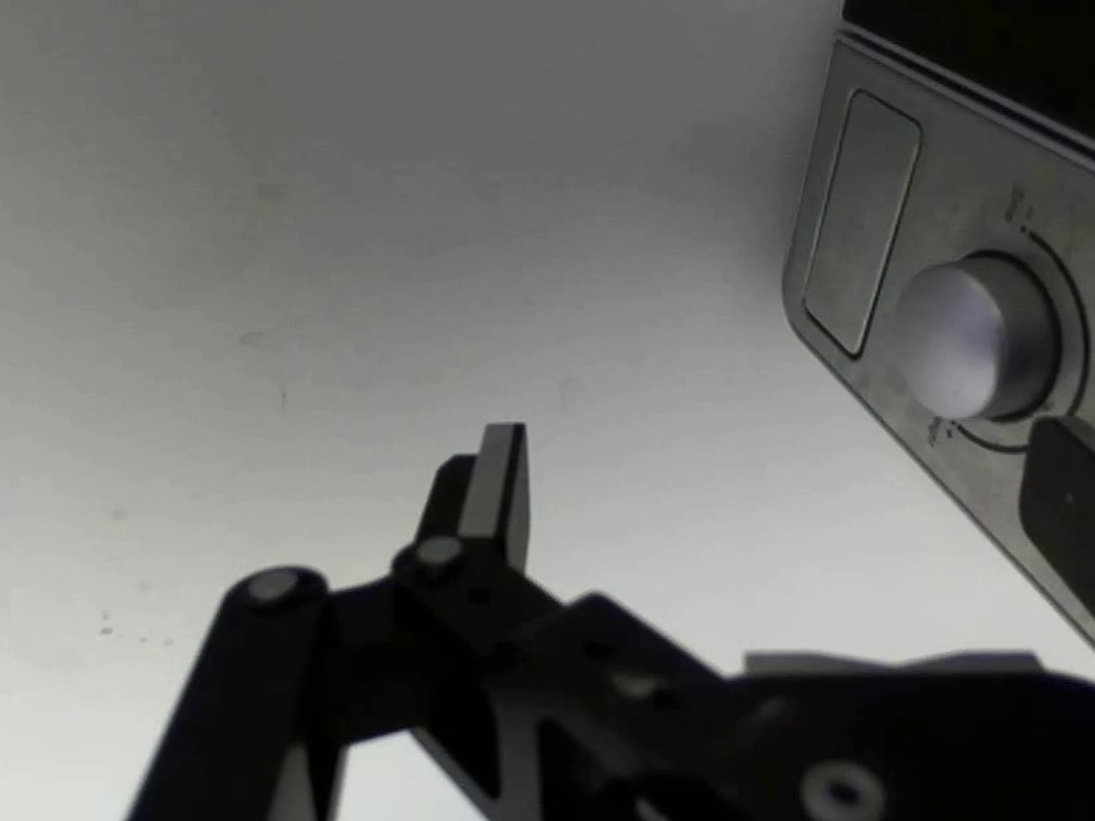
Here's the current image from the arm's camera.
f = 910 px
The width of the round knob seen at (x=959, y=344) is 3 centimetres.
In real life, the large rectangular button seen at (x=862, y=224) is about 6 centimetres long.
Of the round knob seen at (x=959, y=344) and the large rectangular button seen at (x=862, y=224), the camera is farther from the large rectangular button.
